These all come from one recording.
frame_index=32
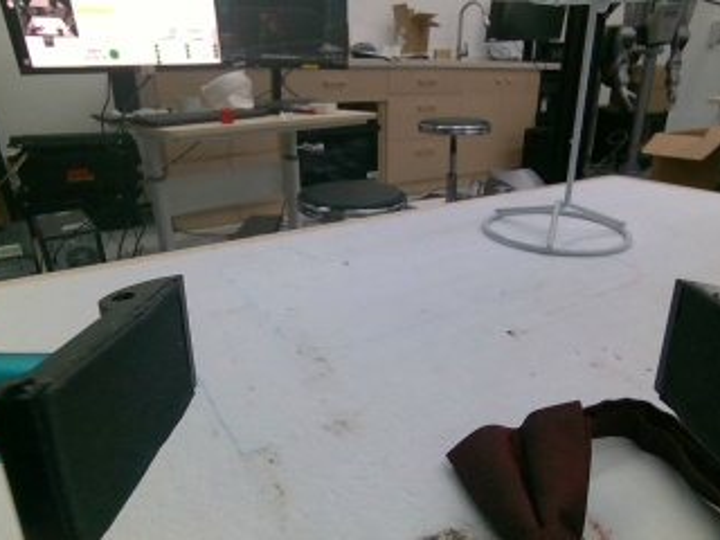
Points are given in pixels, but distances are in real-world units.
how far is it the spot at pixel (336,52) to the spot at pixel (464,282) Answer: distance from the spot at pixel (336,52) to the spot at pixel (464,282) is roughly 1.912 m
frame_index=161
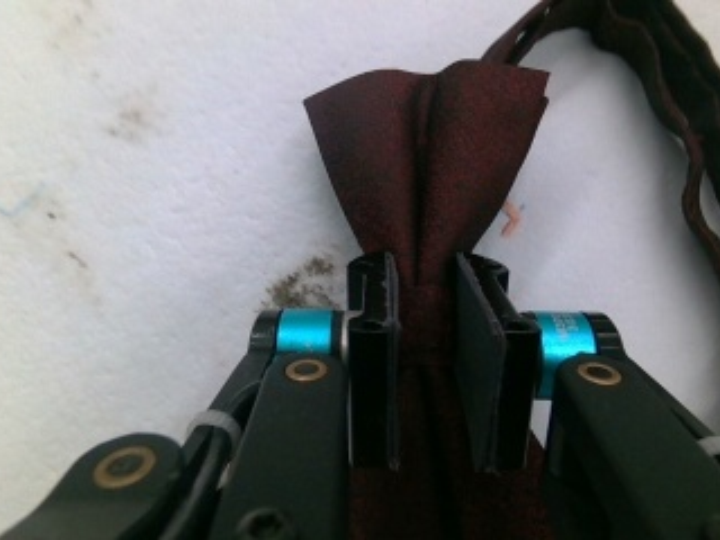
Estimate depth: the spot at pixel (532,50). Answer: Along the camera's viewing axis, the spot at pixel (532,50) is 0.132 m out.
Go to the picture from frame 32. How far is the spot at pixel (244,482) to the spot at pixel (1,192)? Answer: The real-world distance between the spot at pixel (244,482) and the spot at pixel (1,192) is approximately 2.609 m.
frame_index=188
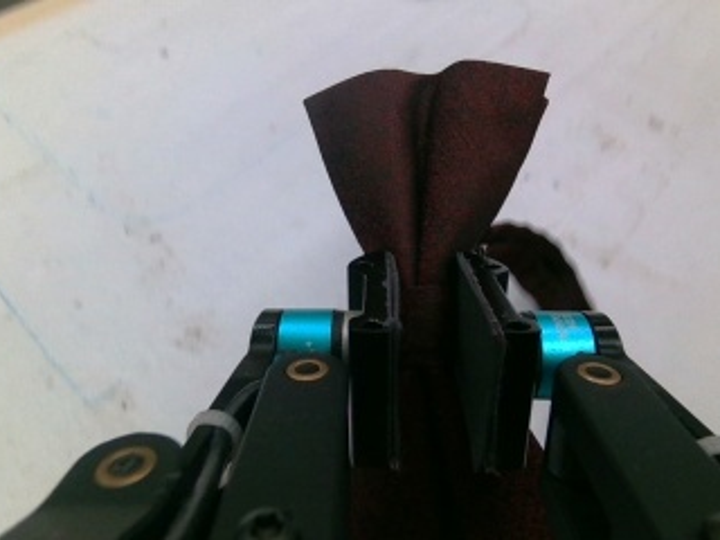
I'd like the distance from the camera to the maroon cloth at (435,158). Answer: From the lens, the maroon cloth at (435,158) is about 0.109 m away.
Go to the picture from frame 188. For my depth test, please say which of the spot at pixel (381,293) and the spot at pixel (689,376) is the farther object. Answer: Given the spot at pixel (381,293) and the spot at pixel (689,376), the farther one from the lens is the spot at pixel (689,376).
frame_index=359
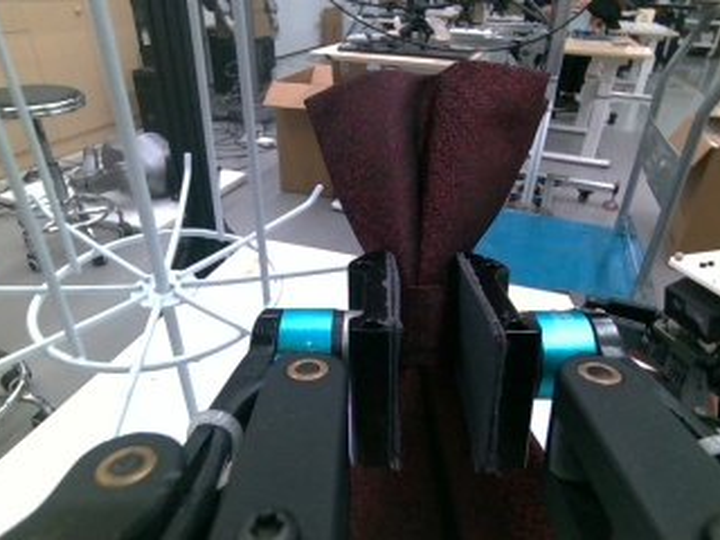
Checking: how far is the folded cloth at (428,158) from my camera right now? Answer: From the viewpoint of this photo, the folded cloth at (428,158) is 0.107 m away.
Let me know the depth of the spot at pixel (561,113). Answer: The range from the camera to the spot at pixel (561,113) is 3.678 m.
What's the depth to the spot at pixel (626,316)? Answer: Along the camera's viewing axis, the spot at pixel (626,316) is 0.381 m out.
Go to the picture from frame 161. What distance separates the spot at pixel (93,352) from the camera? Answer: The spot at pixel (93,352) has a depth from the camera of 0.127 m.
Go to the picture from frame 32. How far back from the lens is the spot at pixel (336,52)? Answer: The depth at the spot at pixel (336,52) is 2.031 m.
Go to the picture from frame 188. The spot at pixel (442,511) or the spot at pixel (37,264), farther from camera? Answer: Of the spot at pixel (442,511) and the spot at pixel (37,264), the one farther from the camera is the spot at pixel (37,264).
